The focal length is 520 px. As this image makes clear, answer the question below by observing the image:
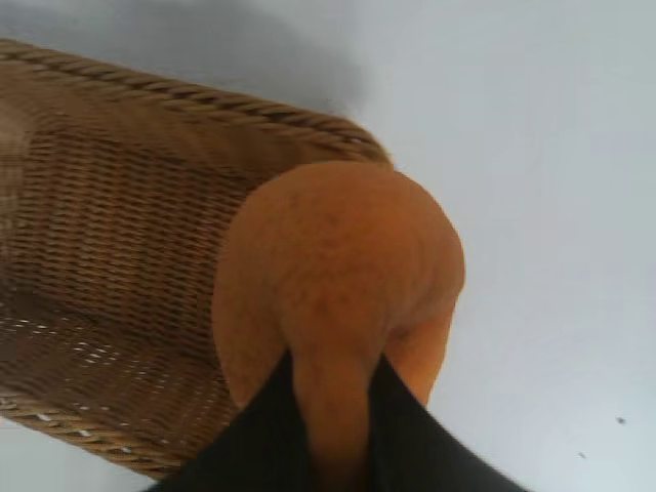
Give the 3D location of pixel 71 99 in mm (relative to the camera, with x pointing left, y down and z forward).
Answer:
(142, -74, 290)

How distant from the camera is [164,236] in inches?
13.10

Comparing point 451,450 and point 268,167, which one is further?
point 268,167

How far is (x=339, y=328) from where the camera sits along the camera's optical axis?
0.322ft

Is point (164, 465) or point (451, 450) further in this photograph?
point (164, 465)

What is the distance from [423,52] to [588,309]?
181 millimetres

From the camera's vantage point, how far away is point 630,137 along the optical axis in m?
0.307

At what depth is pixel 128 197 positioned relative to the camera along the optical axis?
1.102 feet

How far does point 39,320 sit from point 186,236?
0.106 metres

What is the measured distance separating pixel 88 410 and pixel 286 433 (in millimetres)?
235

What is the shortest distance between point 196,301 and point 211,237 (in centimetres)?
4.1

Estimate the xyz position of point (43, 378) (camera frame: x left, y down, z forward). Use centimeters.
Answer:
(15.5, 7.8, 28.6)

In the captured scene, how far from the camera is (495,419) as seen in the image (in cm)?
31.3

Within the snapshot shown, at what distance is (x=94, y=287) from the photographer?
0.337 m

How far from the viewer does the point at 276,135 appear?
25.4 cm

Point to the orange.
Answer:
[338,267]

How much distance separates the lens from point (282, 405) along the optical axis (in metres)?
0.086

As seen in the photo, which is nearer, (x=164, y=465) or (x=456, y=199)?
(x=164, y=465)

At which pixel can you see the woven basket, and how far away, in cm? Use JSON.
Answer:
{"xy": [112, 214], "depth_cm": 33.7}
